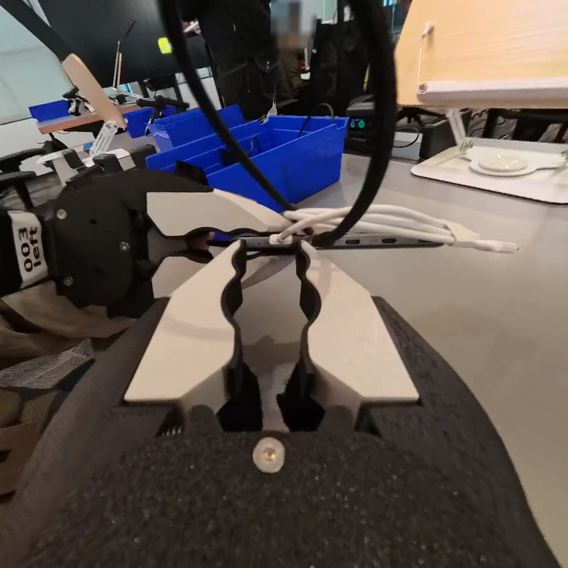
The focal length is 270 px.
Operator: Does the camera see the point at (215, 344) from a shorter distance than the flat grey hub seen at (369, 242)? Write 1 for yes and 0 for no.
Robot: 1
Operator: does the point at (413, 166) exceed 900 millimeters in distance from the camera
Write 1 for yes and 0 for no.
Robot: 0
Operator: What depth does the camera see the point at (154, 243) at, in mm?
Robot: Its depth is about 177 millimeters.
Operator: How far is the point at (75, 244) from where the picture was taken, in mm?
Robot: 156 millimeters from the camera.
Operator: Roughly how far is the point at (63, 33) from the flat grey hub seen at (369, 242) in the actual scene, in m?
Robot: Estimated: 4.033 meters.
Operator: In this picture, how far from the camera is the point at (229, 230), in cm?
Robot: I'd say 15.8 centimeters.
